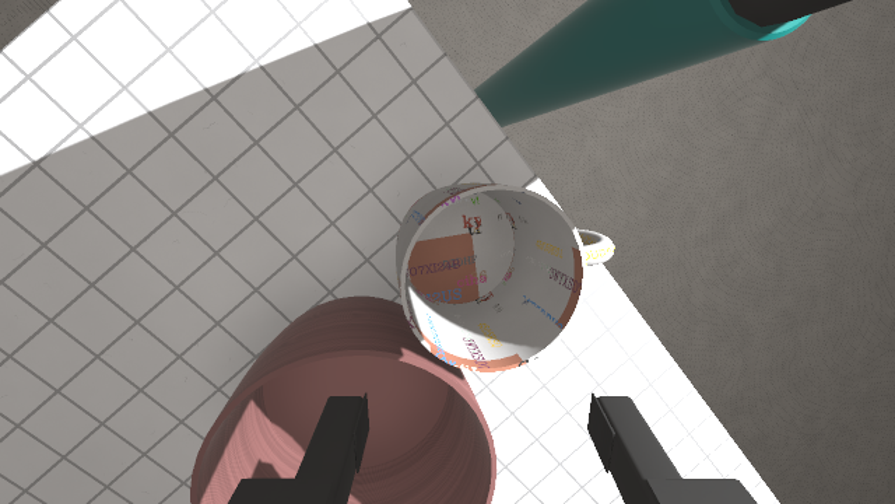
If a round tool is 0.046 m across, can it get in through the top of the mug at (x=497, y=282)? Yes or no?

Yes

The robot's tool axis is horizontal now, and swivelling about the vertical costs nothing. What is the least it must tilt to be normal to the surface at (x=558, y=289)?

Roughly 1 deg

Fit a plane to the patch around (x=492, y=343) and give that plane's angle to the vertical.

Roughly 1 deg

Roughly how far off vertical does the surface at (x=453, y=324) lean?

Roughly 2 deg

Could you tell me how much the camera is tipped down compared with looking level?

Roughly 75 deg

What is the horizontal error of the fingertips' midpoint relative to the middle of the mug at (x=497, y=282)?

Roughly 0.034 m

